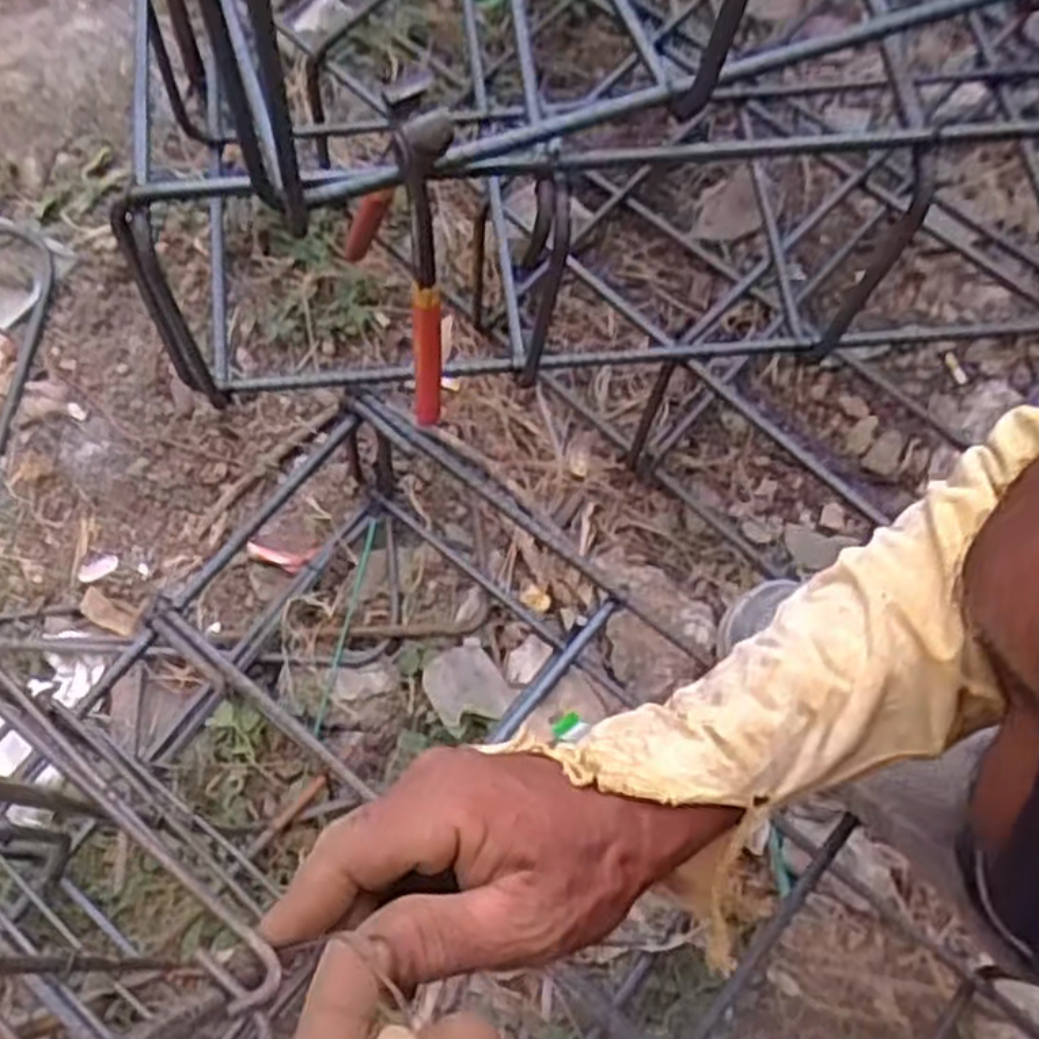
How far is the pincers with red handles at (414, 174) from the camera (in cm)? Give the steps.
Edges: (438, 111), (422, 426)
Physical size ≈ 16.5 cm
Apparent size = √((438 - 422)² + (426 - 111)²) = 315 px
Focal length ≈ 1000 px
Depth = focal length · physical size / apparent size = 1000 · 16.5 / 315 = 52.4 cm
